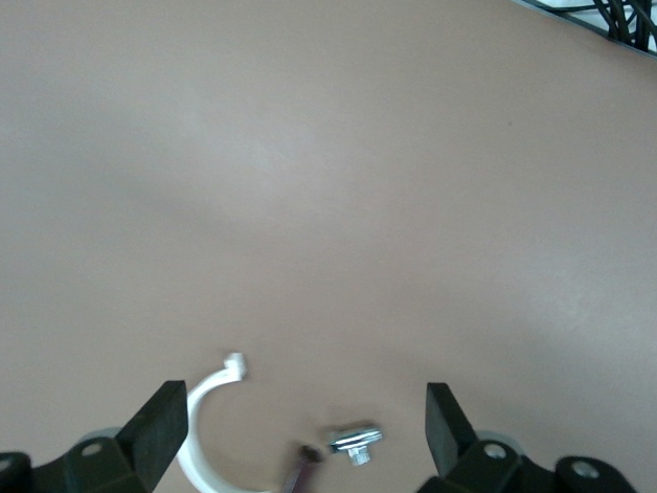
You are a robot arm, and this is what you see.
> how far between point (598, 182) and point (85, 399)
In mm, please.
658
> Next, the distance between point (633, 105) and point (467, 156). In mm, please.
172
> Depth reading at point (85, 399)? In mm, please.
516
> Judging from the image, how far is point (221, 119) from point (244, 253)? In mm, please.
159
> Range to point (633, 105)? In mm, please.
412
> From where this photo was taken, how far away is point (467, 156)? In mm, please.
438
> What distance is point (497, 142) from the camera at? In mm, please.
433
> Estimate the camera's range to point (221, 119). In mm, please.
476
